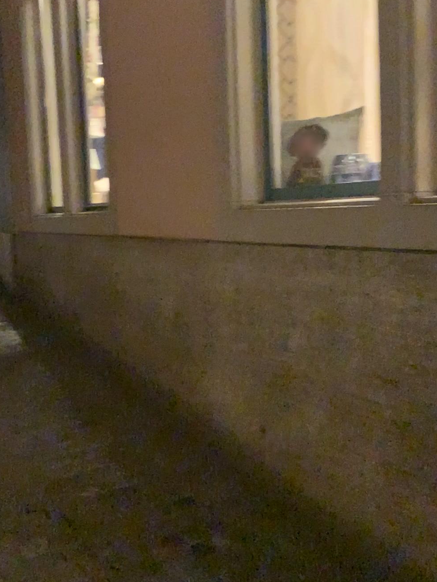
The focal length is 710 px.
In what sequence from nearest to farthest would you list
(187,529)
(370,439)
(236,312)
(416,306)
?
1. (416,306)
2. (370,439)
3. (187,529)
4. (236,312)

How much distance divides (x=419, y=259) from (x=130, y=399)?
2235 mm

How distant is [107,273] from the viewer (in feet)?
14.6

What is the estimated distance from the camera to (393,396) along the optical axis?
2.25 meters

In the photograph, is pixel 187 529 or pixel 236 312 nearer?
pixel 187 529

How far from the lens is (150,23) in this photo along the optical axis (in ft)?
12.2

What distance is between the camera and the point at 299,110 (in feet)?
10.4

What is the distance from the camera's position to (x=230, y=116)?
3092 mm

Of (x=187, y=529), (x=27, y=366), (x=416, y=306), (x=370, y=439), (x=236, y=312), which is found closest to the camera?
(x=416, y=306)

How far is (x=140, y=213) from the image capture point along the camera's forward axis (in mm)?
4025

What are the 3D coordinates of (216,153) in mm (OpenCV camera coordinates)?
(-7, -618, 3161)

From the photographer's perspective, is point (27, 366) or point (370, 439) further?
point (27, 366)

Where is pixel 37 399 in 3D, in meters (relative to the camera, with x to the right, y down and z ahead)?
(-1.01, 0.60, 3.94)

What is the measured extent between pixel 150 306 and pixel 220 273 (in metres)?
0.82

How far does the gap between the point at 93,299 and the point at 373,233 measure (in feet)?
9.07

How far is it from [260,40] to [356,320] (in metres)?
1.40

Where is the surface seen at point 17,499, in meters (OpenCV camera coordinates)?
(-0.81, 0.83, 2.86)

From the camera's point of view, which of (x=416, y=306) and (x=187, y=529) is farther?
(x=187, y=529)

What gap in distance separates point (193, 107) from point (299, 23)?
0.63m

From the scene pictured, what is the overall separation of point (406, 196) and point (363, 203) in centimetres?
22

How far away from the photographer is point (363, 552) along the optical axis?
2418mm

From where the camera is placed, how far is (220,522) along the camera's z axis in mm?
2687

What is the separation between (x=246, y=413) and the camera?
303 centimetres
